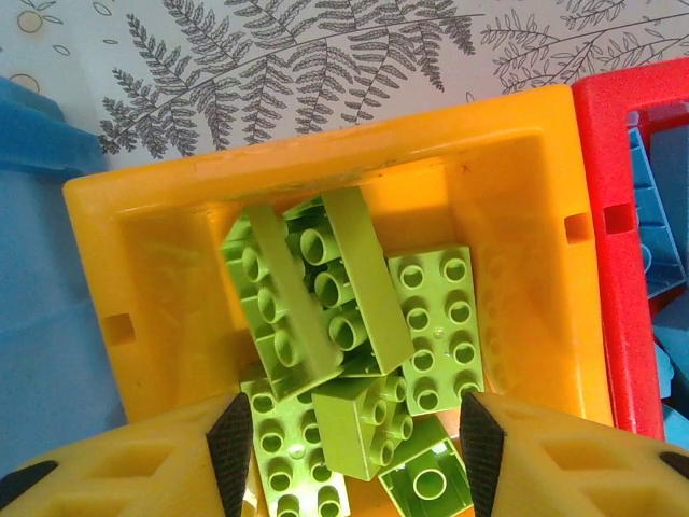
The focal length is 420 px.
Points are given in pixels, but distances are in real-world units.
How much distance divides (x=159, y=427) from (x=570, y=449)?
71 millimetres

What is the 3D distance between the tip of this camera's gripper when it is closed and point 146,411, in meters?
0.050

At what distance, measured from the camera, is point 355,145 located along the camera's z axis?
95mm

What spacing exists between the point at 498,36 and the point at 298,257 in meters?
0.124

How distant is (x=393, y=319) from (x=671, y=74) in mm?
100

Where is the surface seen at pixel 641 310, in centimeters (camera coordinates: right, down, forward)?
(7.3, 1.3, 10.4)

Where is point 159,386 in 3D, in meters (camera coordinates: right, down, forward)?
(-0.046, 0.031, 0.103)

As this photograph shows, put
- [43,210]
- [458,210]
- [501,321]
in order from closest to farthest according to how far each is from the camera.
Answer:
[43,210] → [501,321] → [458,210]

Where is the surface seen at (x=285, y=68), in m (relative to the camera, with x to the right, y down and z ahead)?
(-0.025, -0.076, 0.166)

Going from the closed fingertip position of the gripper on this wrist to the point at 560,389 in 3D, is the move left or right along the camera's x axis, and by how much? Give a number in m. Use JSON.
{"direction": "right", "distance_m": 0.056}

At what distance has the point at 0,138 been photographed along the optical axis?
0.106 m

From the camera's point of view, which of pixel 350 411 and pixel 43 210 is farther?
pixel 350 411

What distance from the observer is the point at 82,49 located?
0.159m

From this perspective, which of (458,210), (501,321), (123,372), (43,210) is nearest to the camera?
(123,372)

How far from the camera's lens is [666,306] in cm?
16.2

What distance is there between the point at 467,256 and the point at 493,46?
0.090m

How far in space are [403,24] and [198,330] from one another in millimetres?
141

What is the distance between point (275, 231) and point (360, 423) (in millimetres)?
72

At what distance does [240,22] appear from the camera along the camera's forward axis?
163 mm

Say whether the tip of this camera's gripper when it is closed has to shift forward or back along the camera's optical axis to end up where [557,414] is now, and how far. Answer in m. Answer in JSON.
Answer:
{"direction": "back", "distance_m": 0.018}

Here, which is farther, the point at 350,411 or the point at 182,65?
the point at 182,65

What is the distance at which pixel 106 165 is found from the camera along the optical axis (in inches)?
6.44

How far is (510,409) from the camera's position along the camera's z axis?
0.259 feet

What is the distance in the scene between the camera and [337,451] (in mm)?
151

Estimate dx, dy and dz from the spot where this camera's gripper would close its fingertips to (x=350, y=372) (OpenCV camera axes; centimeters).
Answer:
(-0.1, 0.4, 5.1)

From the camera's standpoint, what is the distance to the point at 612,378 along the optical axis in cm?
10.7
